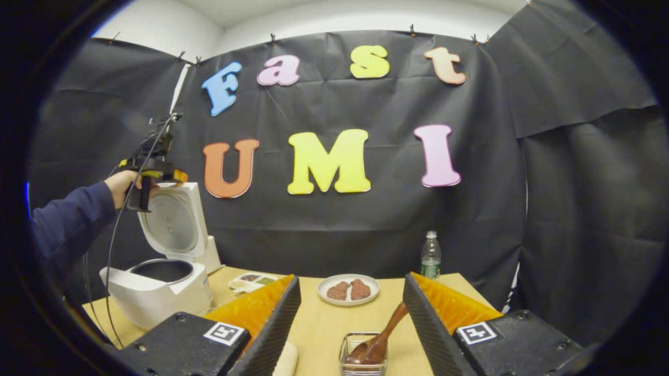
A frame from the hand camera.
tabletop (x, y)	(x=321, y=345)
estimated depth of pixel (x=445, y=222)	77.1 cm
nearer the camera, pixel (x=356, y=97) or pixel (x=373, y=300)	pixel (x=373, y=300)
